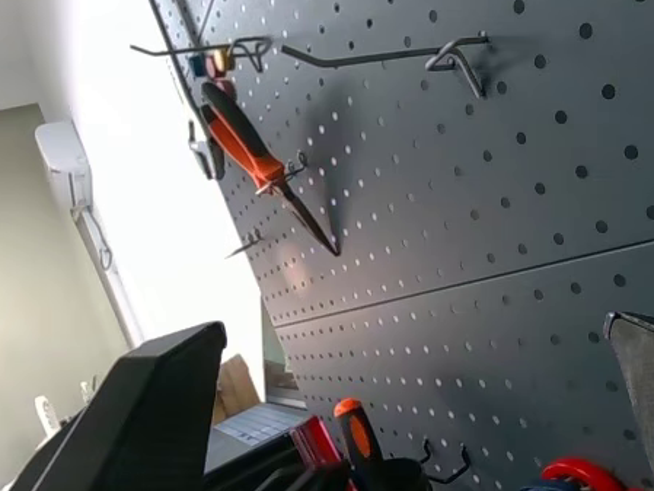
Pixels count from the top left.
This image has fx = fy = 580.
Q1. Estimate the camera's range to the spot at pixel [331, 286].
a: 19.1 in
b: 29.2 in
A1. a: 19.1 in

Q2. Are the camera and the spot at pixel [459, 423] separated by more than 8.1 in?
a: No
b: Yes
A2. b: Yes

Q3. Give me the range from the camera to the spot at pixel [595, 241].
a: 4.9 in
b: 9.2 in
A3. b: 9.2 in

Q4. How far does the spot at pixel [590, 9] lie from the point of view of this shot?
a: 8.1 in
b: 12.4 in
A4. a: 8.1 in

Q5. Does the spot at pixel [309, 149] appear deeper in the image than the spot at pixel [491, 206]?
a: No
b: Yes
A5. b: Yes

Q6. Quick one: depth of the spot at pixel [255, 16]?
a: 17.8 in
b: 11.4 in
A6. a: 17.8 in

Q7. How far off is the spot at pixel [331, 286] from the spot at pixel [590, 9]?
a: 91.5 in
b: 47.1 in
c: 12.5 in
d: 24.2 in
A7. c: 12.5 in

